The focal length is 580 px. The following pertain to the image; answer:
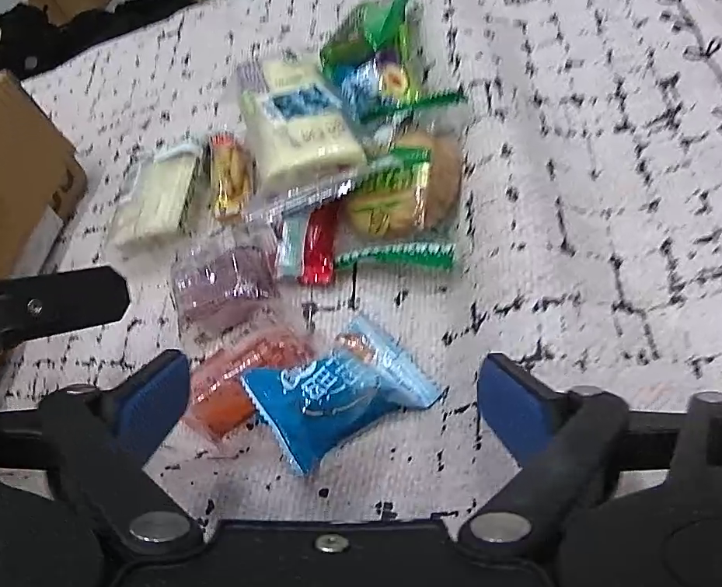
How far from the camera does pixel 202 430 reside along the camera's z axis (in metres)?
0.223

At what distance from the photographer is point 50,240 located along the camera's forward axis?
32.9cm

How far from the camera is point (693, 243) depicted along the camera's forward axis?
0.185 metres

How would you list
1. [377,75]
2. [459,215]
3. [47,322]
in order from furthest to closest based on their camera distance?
[377,75]
[459,215]
[47,322]

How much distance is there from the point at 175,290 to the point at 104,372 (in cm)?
6.5

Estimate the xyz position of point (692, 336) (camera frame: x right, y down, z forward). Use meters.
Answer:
(0.111, 0.017, 0.173)

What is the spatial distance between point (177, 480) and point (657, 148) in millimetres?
229

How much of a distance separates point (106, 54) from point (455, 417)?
43.6 centimetres

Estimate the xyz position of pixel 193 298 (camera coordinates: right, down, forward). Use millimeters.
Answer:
(-70, 3, 238)

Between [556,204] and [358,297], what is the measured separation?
0.089 m

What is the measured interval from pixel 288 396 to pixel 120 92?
0.336 metres

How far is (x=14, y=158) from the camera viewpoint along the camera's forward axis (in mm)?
295

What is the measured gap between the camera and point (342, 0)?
1.138ft

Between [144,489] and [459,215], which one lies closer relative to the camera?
[144,489]

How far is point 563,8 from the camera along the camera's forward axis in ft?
0.888

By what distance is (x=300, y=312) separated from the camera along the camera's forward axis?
0.804 feet

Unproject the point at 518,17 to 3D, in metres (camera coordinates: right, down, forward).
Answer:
(0.088, -0.147, 0.281)

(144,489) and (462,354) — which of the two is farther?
(462,354)

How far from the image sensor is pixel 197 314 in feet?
0.783

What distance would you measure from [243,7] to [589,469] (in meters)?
0.433

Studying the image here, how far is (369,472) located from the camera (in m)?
0.195

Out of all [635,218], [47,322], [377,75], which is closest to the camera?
[47,322]

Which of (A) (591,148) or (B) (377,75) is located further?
(B) (377,75)
